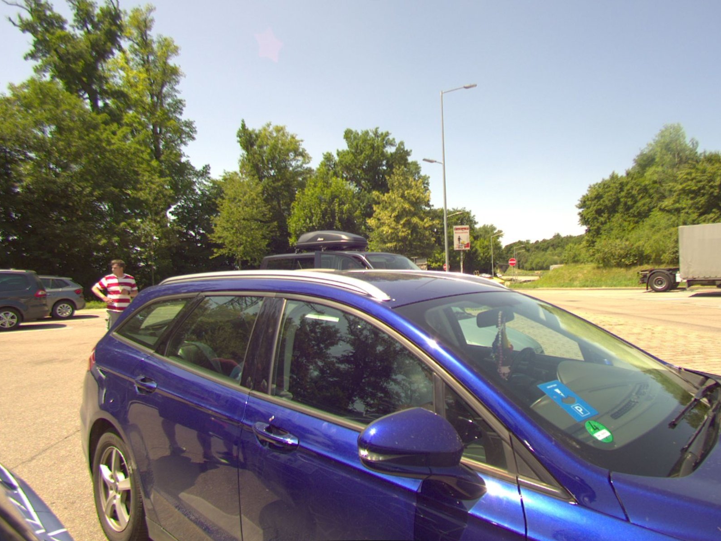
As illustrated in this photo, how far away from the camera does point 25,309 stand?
43.7ft

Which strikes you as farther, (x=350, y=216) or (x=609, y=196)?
(x=609, y=196)

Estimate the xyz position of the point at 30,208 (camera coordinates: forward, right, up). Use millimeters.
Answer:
(24483, -17411, 3191)

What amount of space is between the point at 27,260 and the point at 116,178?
22.5ft

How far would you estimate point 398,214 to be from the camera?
24.2 metres

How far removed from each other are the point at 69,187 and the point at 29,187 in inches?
117

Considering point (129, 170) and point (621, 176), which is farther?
point (621, 176)

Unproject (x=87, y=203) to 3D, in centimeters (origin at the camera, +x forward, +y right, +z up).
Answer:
(2579, -1525, 364)

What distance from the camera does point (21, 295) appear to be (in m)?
13.3

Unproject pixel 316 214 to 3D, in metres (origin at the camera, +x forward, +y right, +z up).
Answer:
(34.39, -3.29, 4.16)

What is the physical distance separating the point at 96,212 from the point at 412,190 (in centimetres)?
1881

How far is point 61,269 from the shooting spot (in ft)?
89.3

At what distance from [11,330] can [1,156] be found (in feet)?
60.0

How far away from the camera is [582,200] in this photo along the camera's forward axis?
4850 cm

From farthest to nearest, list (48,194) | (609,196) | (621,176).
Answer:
(621,176) > (609,196) > (48,194)

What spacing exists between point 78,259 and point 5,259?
390 cm

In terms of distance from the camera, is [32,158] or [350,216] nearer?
[32,158]

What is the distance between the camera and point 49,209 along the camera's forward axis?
86.1ft

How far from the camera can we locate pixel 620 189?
46.0 meters

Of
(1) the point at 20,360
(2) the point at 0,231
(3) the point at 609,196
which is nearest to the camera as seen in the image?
(1) the point at 20,360

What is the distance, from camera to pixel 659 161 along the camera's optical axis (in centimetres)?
4135

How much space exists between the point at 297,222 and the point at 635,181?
3517cm

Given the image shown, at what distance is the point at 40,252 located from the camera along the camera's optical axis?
1019 inches
